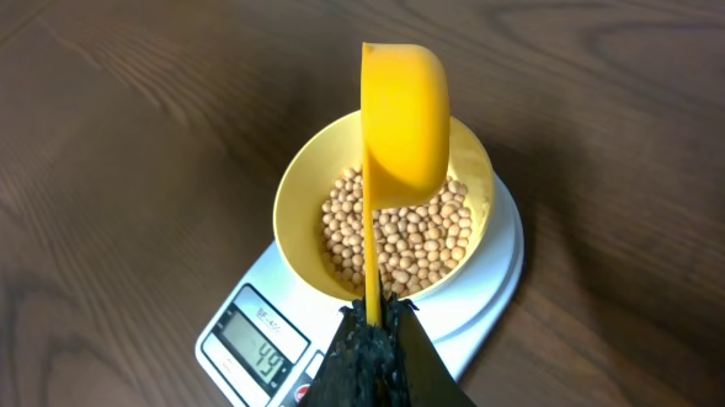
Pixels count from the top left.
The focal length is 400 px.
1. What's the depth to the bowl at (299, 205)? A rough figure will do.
roughly 237 millimetres
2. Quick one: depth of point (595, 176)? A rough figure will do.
roughly 265 millimetres
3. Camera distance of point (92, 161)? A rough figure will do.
roughly 433 millimetres
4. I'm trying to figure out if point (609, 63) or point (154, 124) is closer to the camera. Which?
point (609, 63)
